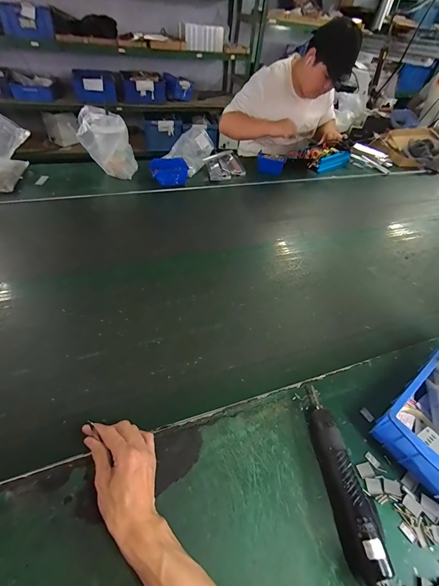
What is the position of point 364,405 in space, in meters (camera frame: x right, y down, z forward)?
(0.261, 0.203, 0.491)

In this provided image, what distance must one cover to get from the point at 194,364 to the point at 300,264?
1.431 ft

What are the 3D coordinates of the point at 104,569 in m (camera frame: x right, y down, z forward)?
(-0.133, 0.319, 0.316)

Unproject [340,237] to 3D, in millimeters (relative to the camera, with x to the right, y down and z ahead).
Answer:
(405, -187, 911)

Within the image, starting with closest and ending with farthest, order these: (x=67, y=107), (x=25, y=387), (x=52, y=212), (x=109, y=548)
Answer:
(x=109, y=548)
(x=25, y=387)
(x=52, y=212)
(x=67, y=107)

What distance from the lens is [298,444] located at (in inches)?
17.22

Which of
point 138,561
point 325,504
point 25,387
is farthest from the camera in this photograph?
point 25,387

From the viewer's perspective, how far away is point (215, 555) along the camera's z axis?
1.127ft

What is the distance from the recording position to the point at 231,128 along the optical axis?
4.196ft

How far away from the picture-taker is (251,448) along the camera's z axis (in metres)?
0.425

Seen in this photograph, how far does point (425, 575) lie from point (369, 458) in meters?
0.130

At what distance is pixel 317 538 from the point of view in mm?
359

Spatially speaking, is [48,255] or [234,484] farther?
[48,255]

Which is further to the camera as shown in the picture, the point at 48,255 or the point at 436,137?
the point at 436,137

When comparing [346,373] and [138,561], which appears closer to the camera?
[138,561]

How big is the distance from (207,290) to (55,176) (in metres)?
0.732

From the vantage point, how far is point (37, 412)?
0.429m

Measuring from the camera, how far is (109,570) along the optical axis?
1.038 ft

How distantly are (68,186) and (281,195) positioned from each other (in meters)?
0.815

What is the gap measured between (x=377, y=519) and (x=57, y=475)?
429 mm

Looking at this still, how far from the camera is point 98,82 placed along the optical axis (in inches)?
83.93

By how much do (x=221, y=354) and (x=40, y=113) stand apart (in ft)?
8.256

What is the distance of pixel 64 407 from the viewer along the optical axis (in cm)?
44.2
